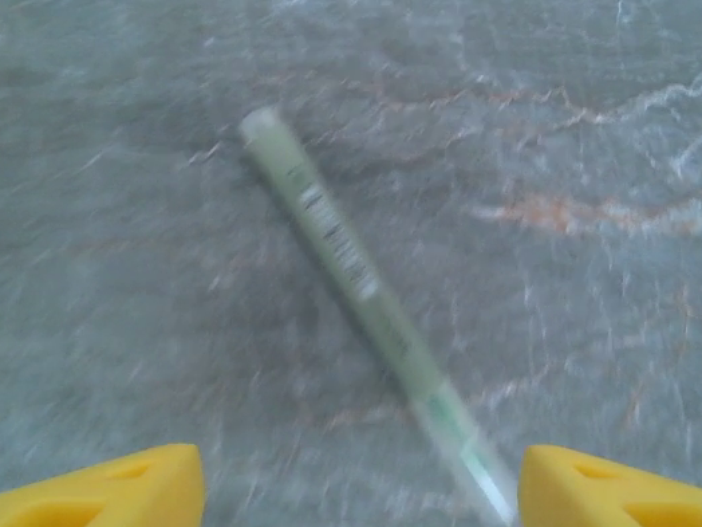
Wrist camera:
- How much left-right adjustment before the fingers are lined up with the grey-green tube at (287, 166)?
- 0.020m to the left
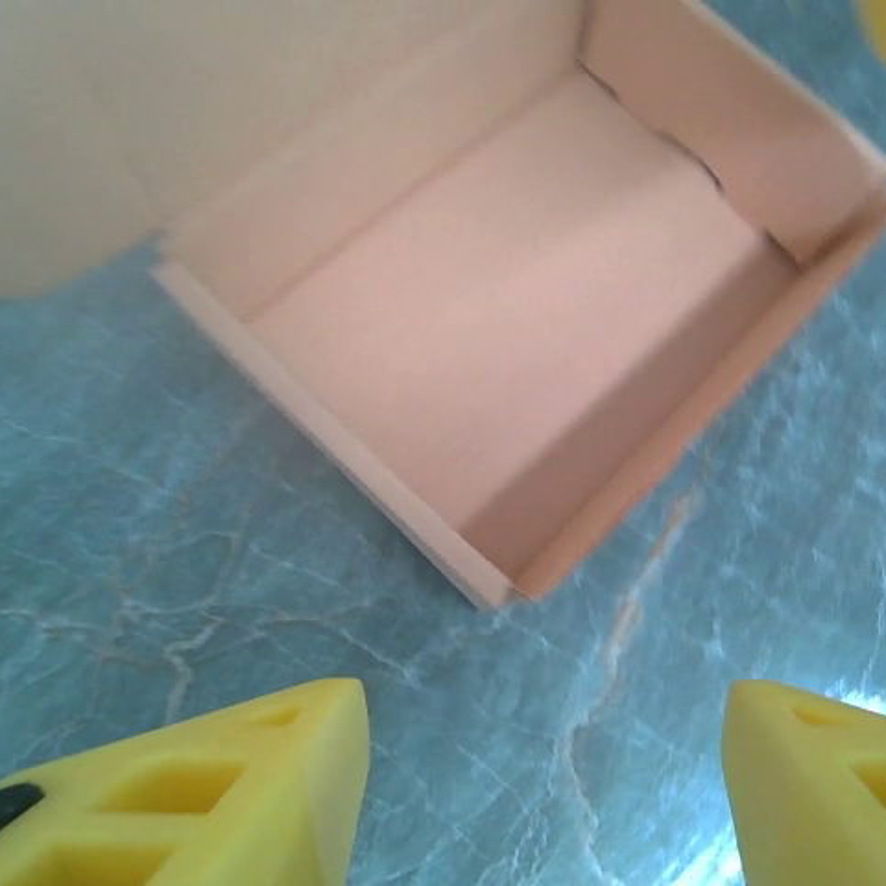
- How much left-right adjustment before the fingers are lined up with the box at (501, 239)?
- 0.014m to the left
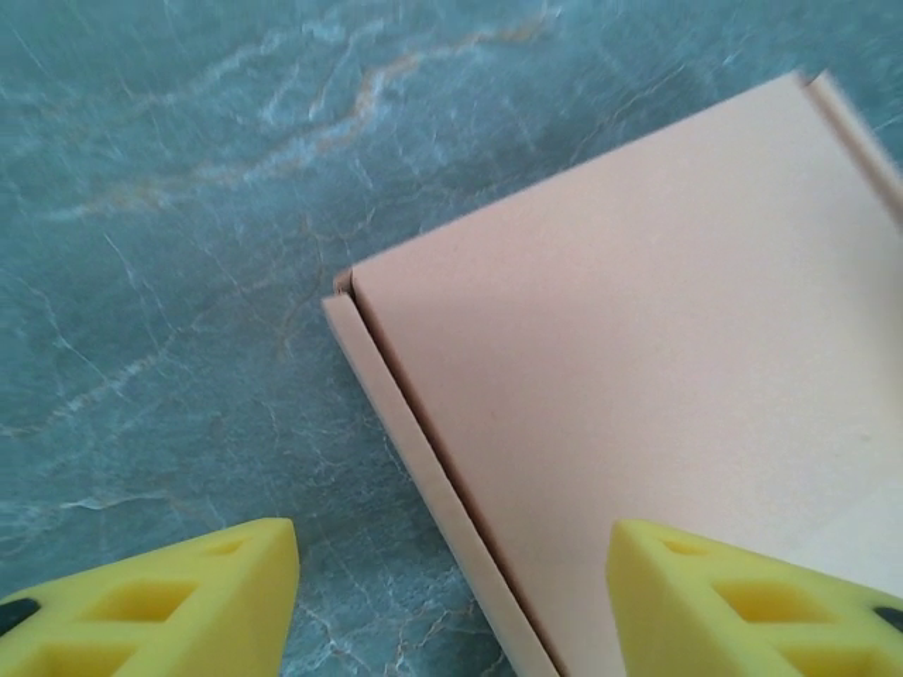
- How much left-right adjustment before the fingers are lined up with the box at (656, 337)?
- 0.047m to the right
